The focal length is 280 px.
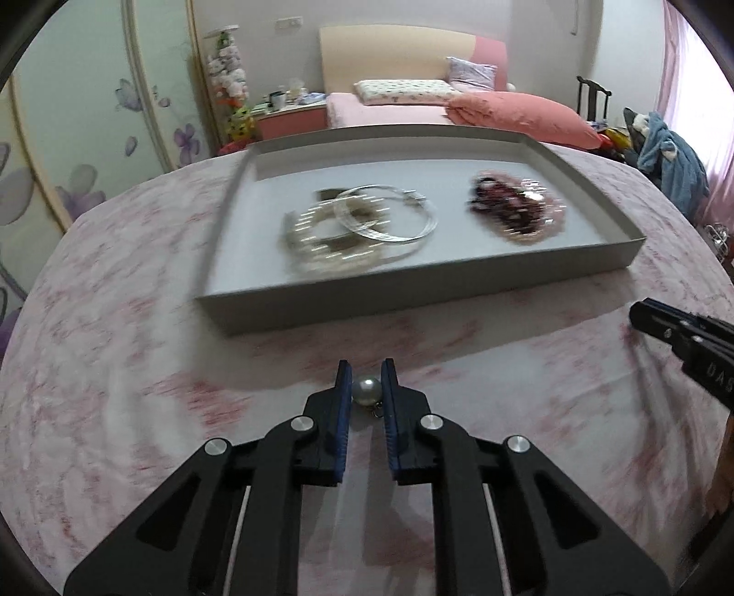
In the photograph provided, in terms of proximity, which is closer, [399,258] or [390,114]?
[399,258]

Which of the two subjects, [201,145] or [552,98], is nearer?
[201,145]

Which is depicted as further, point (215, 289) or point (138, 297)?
point (138, 297)

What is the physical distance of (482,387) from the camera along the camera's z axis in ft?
0.400

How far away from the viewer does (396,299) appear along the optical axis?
140 millimetres

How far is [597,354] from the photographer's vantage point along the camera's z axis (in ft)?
0.411

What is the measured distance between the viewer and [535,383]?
120 mm

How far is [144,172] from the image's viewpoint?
92.0cm

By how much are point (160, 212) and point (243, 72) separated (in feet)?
6.382

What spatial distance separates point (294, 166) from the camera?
0.844 ft

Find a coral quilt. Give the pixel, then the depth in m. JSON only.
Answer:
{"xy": [522, 116], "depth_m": 0.886}

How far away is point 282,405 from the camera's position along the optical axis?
120mm

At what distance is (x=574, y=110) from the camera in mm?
1820

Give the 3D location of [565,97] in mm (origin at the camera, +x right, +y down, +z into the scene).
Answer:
(1982, -1997, 1729)

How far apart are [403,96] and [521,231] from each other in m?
1.704

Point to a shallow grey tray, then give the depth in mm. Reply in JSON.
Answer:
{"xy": [413, 293], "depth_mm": 139}

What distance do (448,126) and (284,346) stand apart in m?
0.280

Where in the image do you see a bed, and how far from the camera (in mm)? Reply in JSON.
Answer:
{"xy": [389, 109], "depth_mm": 1352}

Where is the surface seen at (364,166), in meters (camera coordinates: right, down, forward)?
(-0.001, -0.128, 0.256)

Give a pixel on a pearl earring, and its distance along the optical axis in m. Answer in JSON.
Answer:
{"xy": [366, 389], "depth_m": 0.115}

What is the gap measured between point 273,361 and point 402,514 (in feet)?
0.307
